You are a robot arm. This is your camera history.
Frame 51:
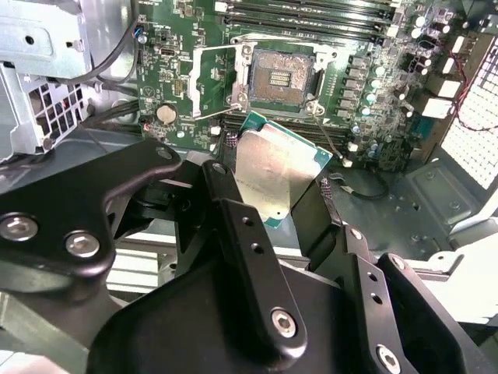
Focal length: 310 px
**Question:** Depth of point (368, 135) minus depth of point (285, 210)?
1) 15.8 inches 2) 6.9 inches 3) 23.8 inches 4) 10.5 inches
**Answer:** 2)

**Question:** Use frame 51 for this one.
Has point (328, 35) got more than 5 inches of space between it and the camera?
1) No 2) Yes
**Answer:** 2)

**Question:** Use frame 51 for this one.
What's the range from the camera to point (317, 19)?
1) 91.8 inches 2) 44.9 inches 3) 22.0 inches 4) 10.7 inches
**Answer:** 4)

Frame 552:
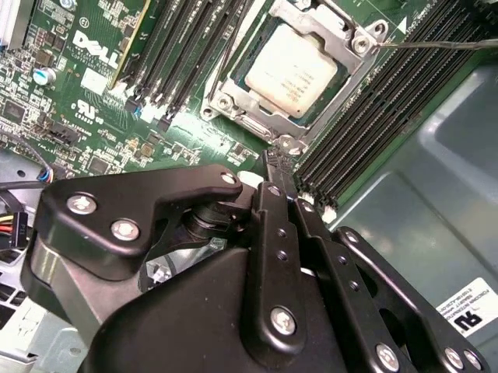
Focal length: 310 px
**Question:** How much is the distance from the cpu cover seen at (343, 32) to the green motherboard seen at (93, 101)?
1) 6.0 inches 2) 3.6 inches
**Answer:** 1)

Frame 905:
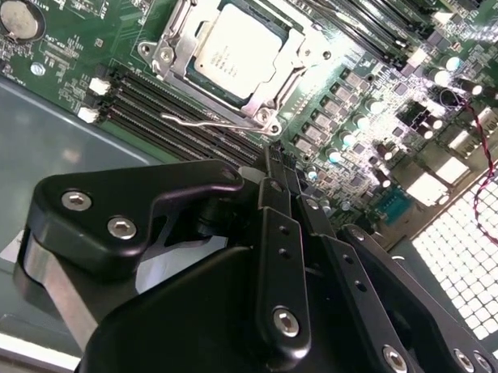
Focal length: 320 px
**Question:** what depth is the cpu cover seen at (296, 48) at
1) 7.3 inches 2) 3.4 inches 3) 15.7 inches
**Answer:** 1)

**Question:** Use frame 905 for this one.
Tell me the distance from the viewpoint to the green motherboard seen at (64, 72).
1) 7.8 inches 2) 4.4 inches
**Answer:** 1)

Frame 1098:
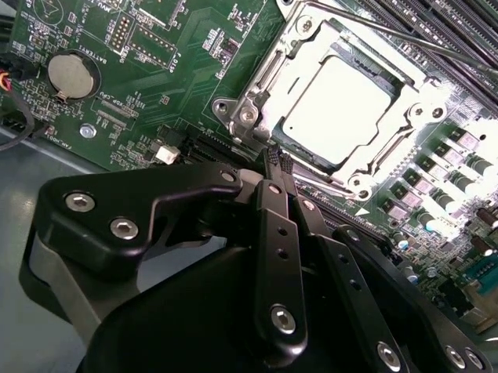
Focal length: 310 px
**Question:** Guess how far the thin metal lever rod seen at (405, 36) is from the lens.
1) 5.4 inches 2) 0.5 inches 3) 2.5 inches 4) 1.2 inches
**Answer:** 1)

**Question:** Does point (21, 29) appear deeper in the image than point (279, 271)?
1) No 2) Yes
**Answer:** 2)

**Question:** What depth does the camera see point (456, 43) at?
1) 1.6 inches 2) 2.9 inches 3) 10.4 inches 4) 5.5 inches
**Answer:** 4)

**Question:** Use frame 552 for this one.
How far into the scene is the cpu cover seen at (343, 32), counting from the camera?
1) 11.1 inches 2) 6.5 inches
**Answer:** 2)

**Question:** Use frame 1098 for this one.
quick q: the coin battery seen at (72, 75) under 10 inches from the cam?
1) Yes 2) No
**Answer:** 1)

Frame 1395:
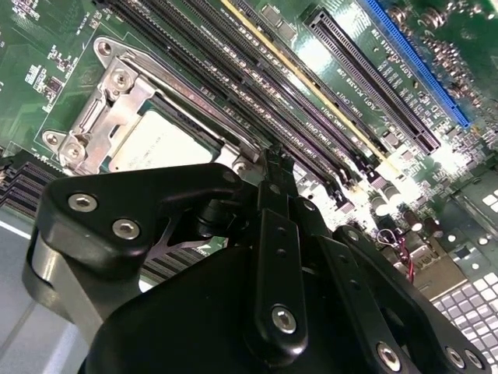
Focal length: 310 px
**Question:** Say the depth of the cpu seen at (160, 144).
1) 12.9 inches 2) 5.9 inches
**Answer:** 2)

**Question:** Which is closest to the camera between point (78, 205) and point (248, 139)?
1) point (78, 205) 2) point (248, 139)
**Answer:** 1)

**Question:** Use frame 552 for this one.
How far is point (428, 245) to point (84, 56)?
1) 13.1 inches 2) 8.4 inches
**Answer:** 2)

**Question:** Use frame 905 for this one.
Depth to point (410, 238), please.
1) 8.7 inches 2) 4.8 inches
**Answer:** 1)

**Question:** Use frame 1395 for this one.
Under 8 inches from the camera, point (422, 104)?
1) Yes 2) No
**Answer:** 1)

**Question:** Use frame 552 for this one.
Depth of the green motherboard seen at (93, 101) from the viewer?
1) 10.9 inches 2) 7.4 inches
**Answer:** 2)

